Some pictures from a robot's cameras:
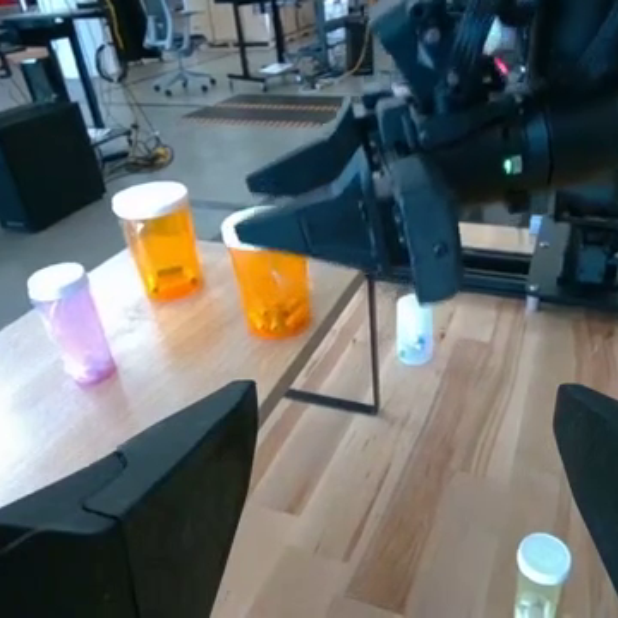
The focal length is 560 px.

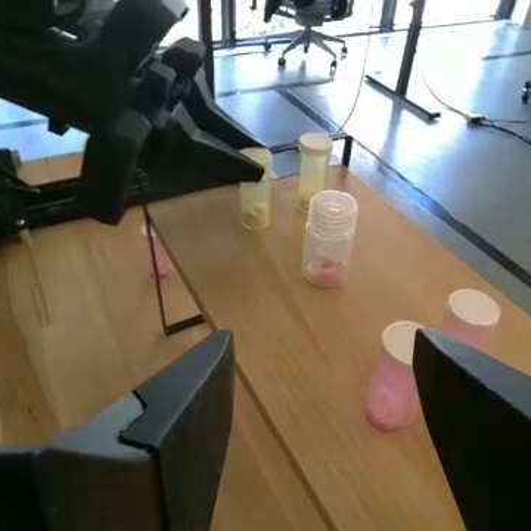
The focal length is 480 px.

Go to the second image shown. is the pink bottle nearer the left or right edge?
right
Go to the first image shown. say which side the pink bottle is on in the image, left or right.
left
